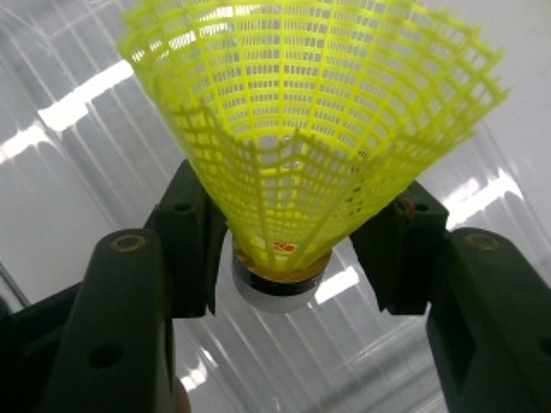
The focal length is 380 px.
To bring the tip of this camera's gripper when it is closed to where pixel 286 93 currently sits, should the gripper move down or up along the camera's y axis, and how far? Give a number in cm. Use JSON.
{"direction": "up", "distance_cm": 2.9}

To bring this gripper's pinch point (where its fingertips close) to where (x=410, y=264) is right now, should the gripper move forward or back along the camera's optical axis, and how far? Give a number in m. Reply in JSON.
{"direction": "back", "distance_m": 0.024}

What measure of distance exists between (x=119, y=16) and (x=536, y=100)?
17.7 centimetres

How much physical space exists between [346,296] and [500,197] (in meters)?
0.080

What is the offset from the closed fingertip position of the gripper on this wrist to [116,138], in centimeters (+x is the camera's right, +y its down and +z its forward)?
(-6.6, -2.2, 3.9)

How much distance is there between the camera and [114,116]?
14.6cm

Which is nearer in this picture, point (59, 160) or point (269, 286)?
point (269, 286)

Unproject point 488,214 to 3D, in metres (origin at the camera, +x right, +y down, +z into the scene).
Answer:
(0.093, 0.003, 0.165)

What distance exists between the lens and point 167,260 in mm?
81

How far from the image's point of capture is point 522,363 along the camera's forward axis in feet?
0.167

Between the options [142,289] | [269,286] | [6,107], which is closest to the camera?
[142,289]

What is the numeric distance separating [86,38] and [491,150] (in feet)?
0.568

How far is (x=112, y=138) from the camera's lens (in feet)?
0.481

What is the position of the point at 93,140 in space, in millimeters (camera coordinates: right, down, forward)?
(-72, -26, 146)

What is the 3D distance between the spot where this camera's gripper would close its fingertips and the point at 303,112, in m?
0.026

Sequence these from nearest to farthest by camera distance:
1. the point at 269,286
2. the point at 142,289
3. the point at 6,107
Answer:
the point at 142,289 < the point at 269,286 < the point at 6,107

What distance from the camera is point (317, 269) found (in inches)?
3.82

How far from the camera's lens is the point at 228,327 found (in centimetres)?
15.6

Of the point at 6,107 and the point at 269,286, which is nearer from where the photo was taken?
the point at 269,286

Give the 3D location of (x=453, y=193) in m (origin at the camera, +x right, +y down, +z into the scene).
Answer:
(0.077, -0.006, 0.162)

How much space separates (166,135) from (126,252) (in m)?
0.085

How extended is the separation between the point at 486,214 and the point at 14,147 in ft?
0.647

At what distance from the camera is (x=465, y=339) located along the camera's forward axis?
7.0 centimetres

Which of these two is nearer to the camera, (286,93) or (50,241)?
(286,93)

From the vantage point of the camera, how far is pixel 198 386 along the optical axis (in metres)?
0.156

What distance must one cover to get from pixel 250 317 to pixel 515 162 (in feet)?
0.436

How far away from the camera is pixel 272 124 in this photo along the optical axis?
0.118 m
